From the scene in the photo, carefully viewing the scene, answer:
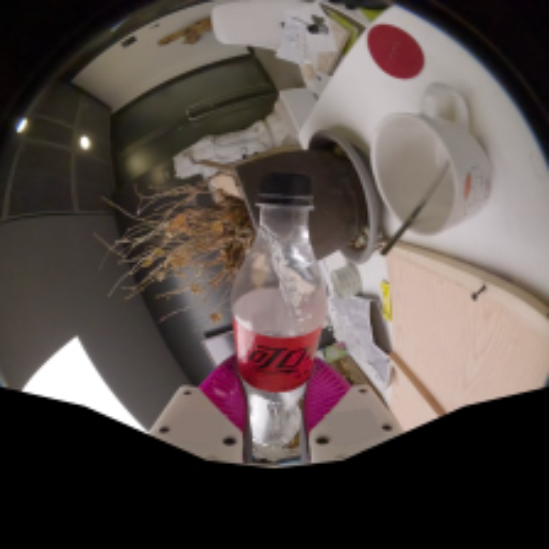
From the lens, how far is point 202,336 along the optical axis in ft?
8.476

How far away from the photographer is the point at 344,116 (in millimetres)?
265

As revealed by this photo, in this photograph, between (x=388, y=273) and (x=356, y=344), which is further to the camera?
(x=356, y=344)

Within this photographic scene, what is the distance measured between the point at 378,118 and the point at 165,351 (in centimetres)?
307.2

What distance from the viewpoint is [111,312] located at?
173.7 centimetres

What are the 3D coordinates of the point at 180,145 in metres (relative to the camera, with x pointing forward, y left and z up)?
(2.306, 1.298, 1.729)

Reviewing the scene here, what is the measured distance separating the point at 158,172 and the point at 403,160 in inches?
109.93

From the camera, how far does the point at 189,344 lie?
259.8cm

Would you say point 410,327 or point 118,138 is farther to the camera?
point 118,138

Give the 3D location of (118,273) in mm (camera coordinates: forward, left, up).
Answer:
(2069, 1895, 0)

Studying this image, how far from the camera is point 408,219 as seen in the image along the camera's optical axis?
139 millimetres

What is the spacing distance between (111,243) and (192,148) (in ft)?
5.001

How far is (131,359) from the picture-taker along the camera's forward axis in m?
1.757

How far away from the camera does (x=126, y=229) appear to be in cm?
226.6

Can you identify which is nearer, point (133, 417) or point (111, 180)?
point (133, 417)

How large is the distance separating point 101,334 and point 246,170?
2133 millimetres

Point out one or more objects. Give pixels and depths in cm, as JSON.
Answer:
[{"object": "dark pot", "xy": [314, 216], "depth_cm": 29.9}]

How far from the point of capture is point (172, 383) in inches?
89.97
